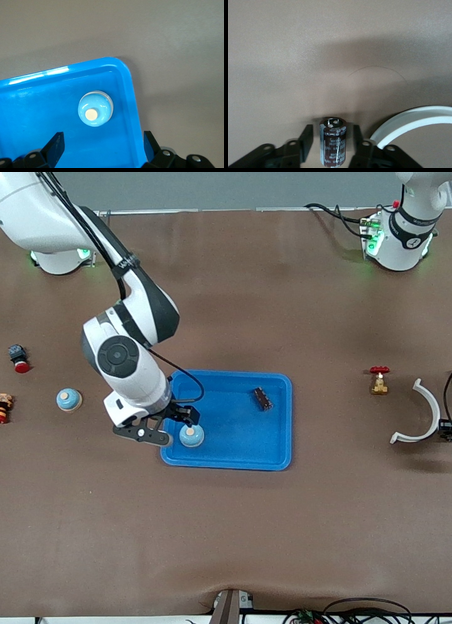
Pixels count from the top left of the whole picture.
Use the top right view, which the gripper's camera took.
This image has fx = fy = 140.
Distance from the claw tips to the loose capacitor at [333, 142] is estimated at 1.1 in.
